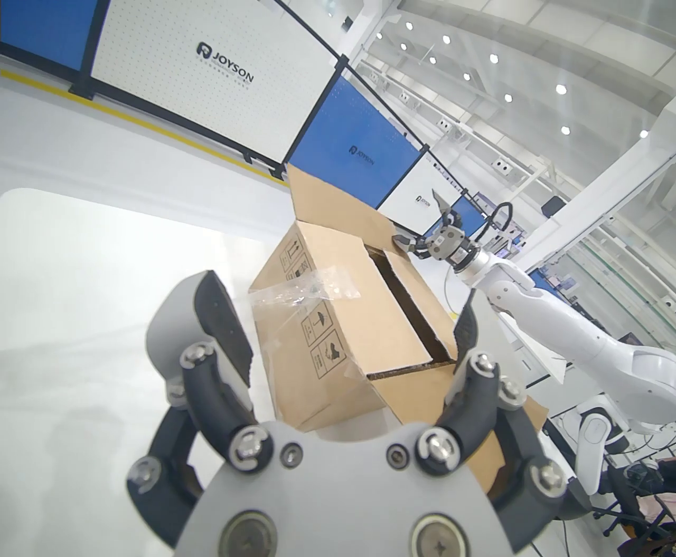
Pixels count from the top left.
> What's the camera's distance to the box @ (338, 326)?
0.25m
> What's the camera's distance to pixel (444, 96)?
6.00m
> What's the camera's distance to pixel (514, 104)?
5.54m
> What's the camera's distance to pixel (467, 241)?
0.49m
